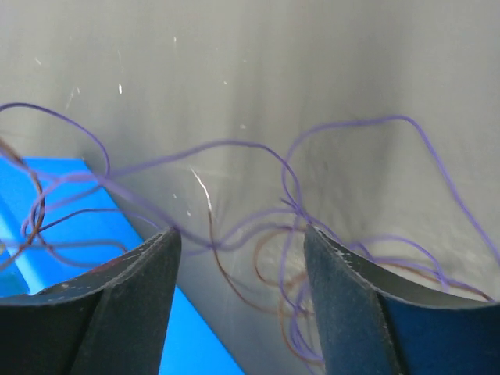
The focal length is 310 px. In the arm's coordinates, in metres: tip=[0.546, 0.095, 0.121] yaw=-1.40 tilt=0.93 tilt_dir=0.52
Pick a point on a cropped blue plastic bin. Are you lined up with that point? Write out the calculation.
Cropped blue plastic bin: pixel (193, 351)
Spot straight below the gripper: (295, 213)
Error right in the picture ≈ -0.077 m
Error up in the picture ≈ -0.113 m
Picture right, in the arm's axes = (cos(yaw), sin(yaw)) = (cos(-1.40), sin(-1.40)) = (0.170, -0.985)
Picture up, in the arm's axes = (-sin(yaw), cos(yaw)) = (0.985, 0.170)
Move = error right × picture right + error up × picture up = -0.077 × (0.170, -0.985) + (-0.113) × (0.985, 0.170) = (-0.124, 0.057) m
Target = tip + move = (0.546, 0.095) + (-0.124, 0.057) = (0.422, 0.152) m
Length of the move = √((-0.124)² + 0.057²) = 0.136 m
Lined up (within 0.02 m)? 0.136 ≥ 0.02, so no
